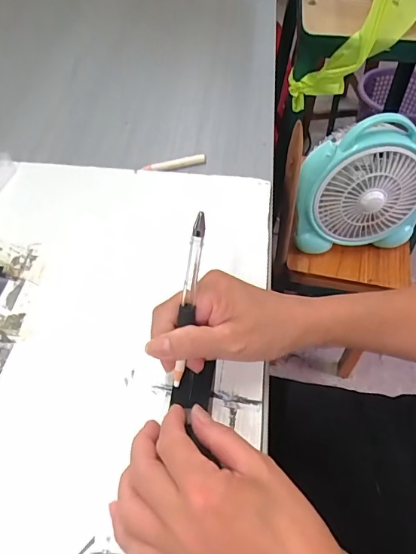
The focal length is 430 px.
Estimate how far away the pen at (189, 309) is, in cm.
30.1
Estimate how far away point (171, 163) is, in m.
0.492
